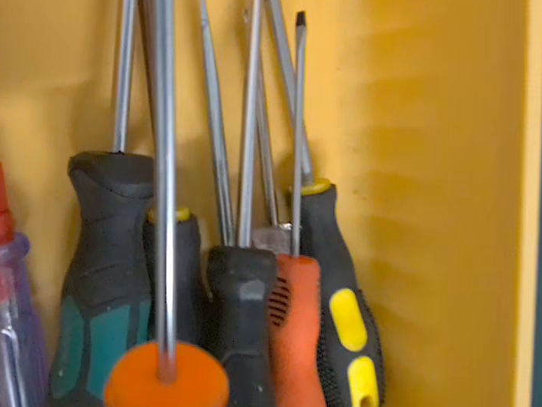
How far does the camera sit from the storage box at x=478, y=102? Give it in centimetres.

Depth: 15.3cm.

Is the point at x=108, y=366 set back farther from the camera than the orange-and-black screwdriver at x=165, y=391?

yes

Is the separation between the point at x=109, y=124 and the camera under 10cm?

no

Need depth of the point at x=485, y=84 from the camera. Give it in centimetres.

Its depth is about 15.0cm.

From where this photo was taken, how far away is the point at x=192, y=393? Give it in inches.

Depth: 3.2in.

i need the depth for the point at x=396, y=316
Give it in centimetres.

19.3cm.

